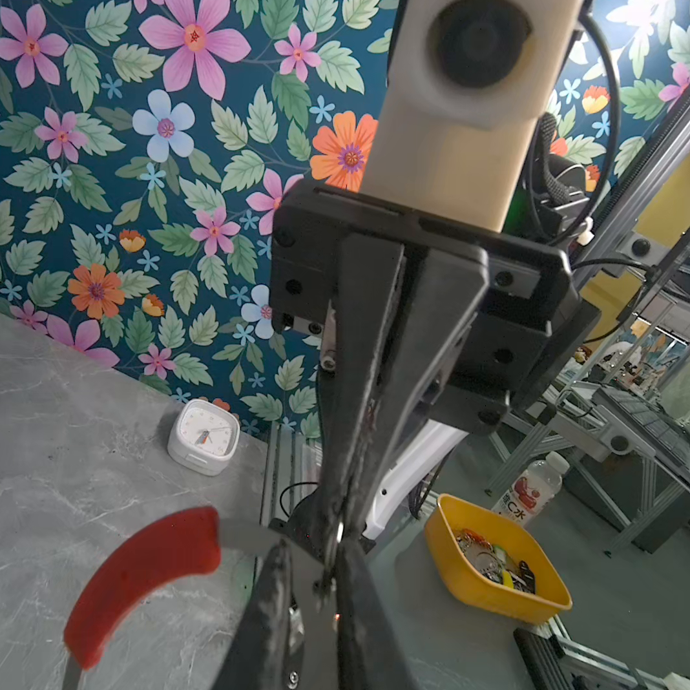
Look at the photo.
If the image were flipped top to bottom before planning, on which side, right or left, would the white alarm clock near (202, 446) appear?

left

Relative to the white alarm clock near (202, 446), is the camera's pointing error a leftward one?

no

